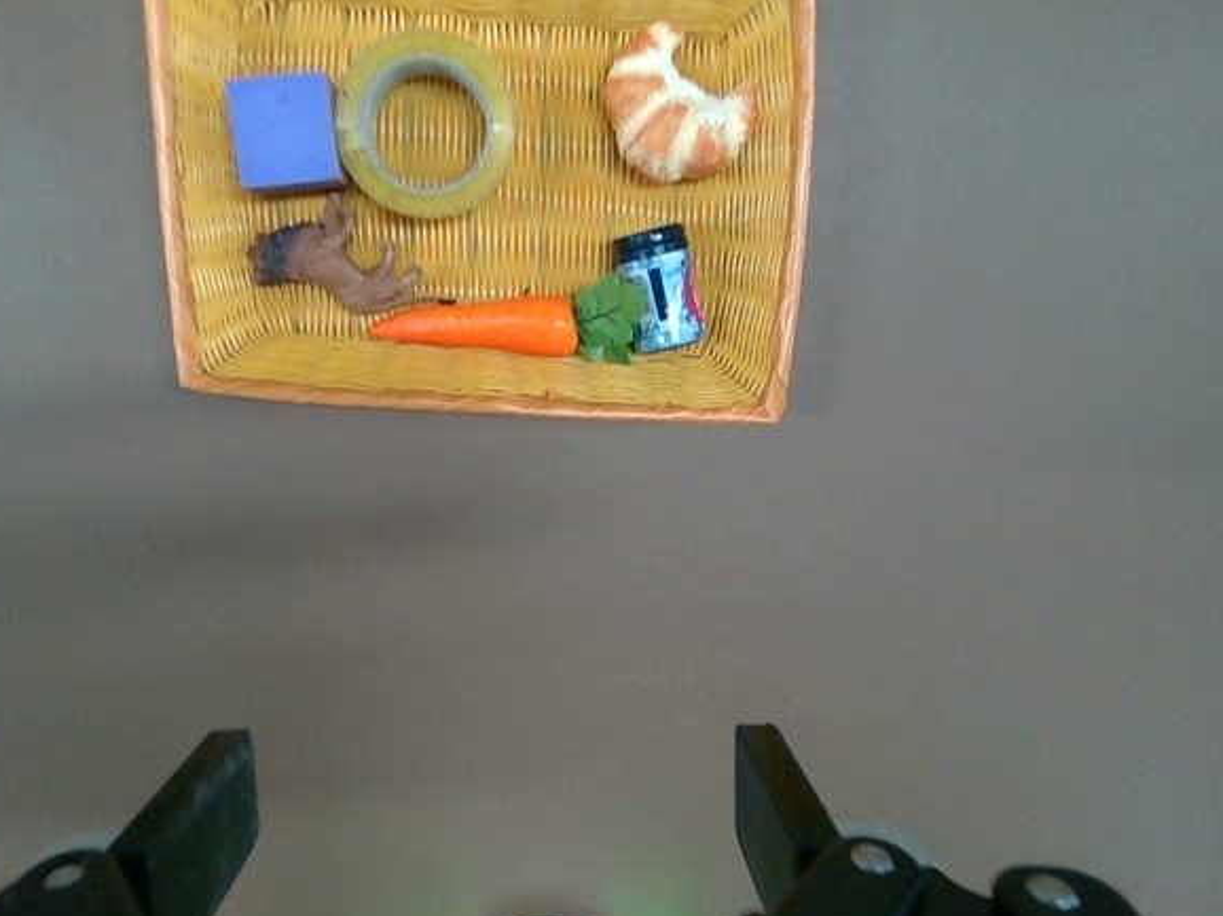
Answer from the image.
20 cm of clearance, enough for the tape at 398,58? (yes/no)
Yes
Estimate the distance that separates the brown toy animal at 303,252 and the small jar at 656,257. I need it in centimeters. Use a full sentence.
From the brown toy animal at 303,252 to the small jar at 656,257 it is 23.1 cm.
